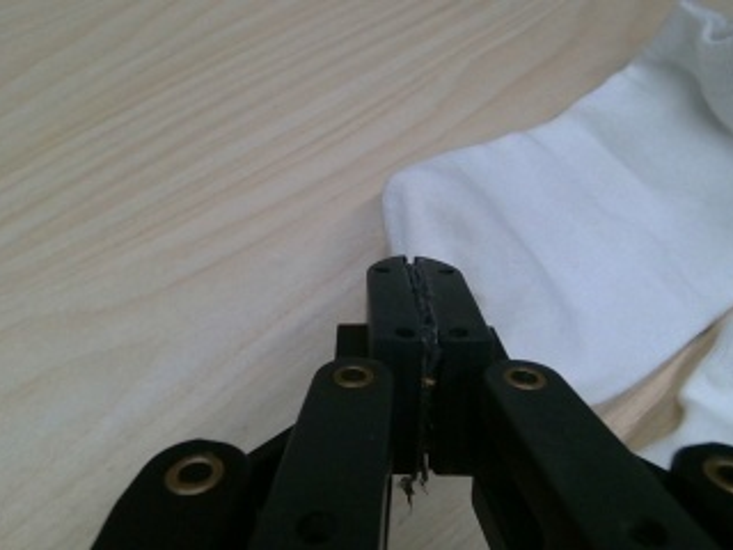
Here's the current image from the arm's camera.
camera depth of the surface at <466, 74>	183 mm.
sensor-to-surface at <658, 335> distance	123 mm.
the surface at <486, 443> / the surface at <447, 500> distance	43 mm.
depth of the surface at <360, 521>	48 mm.
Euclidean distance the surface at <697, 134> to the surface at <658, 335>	86 mm.
